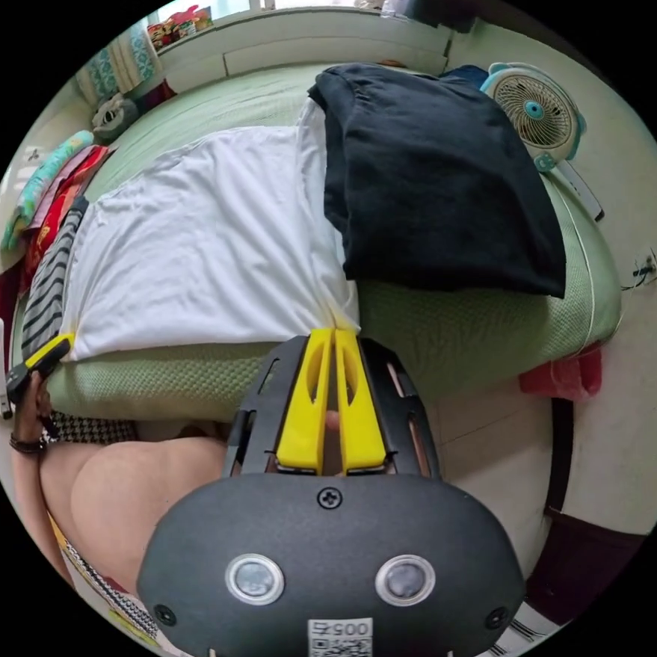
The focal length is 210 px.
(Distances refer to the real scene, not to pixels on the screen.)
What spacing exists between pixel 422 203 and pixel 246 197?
0.214 m

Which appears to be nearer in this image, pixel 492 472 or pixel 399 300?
pixel 399 300

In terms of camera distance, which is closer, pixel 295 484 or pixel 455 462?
pixel 295 484

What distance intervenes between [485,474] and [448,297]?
30.71 inches

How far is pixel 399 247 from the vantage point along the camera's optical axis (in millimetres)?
92

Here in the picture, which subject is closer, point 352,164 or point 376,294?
point 352,164

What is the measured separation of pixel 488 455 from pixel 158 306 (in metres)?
0.945

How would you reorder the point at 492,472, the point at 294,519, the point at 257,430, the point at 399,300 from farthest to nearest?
the point at 492,472 > the point at 399,300 > the point at 257,430 > the point at 294,519

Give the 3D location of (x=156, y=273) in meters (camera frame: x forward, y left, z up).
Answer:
(0.194, 0.203, 0.067)

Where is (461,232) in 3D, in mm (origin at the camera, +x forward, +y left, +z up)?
(90, -69, 52)

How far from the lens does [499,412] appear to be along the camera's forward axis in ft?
1.827

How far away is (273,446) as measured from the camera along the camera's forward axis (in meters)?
0.060

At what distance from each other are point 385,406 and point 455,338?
14.2cm

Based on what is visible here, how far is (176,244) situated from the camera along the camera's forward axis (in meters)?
0.205

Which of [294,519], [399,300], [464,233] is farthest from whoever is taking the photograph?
[399,300]

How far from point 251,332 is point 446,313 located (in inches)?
6.77

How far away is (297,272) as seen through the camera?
0.171 m

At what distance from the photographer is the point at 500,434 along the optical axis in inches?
21.03

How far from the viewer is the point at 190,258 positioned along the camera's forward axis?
19.8 cm

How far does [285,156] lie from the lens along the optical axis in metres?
0.230

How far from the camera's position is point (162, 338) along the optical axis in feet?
0.573

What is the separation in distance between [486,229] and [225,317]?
21.1 cm

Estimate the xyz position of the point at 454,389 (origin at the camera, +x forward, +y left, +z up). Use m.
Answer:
(0.201, -0.140, -0.067)
